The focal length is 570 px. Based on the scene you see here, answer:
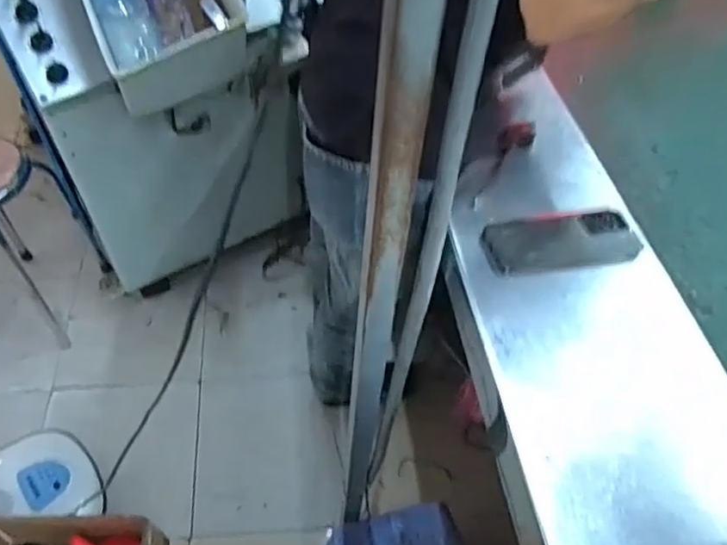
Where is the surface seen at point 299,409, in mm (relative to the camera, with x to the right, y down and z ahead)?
(-166, 348, 1428)

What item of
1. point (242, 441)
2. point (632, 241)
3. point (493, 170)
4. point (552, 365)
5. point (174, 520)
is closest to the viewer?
point (552, 365)

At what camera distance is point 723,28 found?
1.278 m

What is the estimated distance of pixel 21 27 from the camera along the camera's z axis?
1.042 meters

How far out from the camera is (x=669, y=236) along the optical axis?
0.803 metres

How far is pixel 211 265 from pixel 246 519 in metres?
0.756

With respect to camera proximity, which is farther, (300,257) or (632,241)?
(300,257)

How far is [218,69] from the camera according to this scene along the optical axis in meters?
1.083

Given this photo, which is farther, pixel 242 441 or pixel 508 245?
pixel 242 441

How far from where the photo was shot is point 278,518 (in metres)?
1.250

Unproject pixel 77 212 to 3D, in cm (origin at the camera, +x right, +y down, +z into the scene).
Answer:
(-70.1, -14.8, 133.1)

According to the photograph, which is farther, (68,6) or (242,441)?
(242,441)

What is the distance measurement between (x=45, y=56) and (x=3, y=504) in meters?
0.925

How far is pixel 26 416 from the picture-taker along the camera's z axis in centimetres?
141.5

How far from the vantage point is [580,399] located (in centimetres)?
61.8

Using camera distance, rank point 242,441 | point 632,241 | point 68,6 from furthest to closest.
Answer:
1. point 242,441
2. point 68,6
3. point 632,241

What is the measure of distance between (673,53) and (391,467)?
1028mm

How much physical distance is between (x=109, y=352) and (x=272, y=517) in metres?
0.676

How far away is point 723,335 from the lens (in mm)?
714

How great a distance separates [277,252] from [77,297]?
23.99 inches

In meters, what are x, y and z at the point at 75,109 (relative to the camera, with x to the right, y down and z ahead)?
(-0.582, -0.329, 1.107)

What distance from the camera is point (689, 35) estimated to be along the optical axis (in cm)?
126.4

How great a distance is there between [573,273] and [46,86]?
0.966 m
